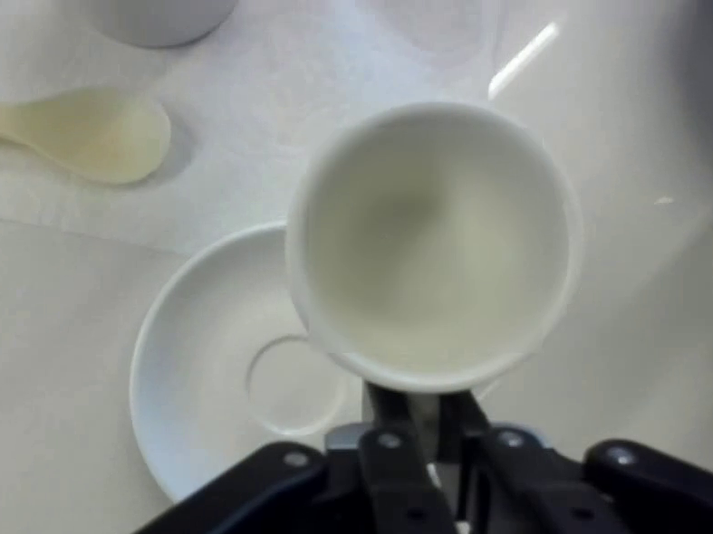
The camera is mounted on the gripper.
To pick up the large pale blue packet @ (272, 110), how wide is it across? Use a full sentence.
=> I don't see a large pale blue packet.
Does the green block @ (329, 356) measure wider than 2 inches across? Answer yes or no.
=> I don't see a green block.
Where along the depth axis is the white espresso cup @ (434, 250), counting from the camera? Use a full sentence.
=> The range from the camera to the white espresso cup @ (434, 250) is 7.1 inches.
